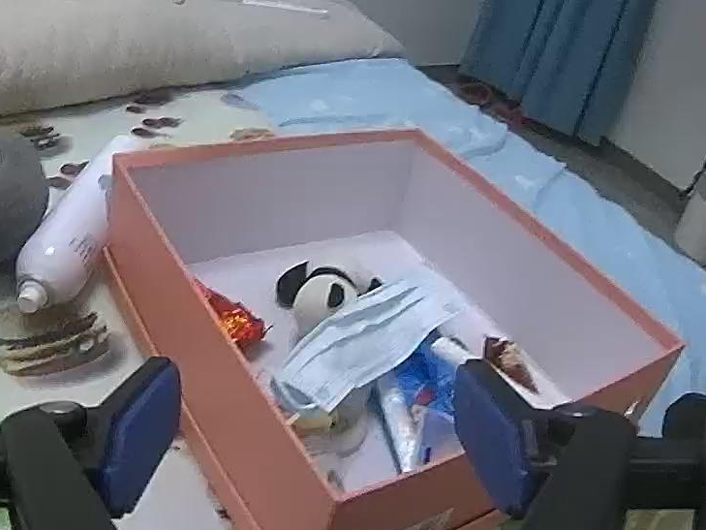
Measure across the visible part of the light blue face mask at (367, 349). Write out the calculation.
Real size ≈ 5.8 cm
Opposite edges: (338, 311), (386, 374)
Apparent size = sqrt((386 - 338)^2 + (374 - 311)^2) = 79 px
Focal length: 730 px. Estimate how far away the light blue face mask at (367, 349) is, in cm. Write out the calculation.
Distance = focal length * real size / apparent size = 730 * 5.8 / 79 = 53.6 cm
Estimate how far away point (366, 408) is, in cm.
52.0
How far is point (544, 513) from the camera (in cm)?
7.5
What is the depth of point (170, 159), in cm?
56.9
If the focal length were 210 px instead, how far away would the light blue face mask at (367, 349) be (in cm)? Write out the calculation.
Distance = focal length * real size / apparent size = 210 * 5.8 / 79 = 15.4 cm
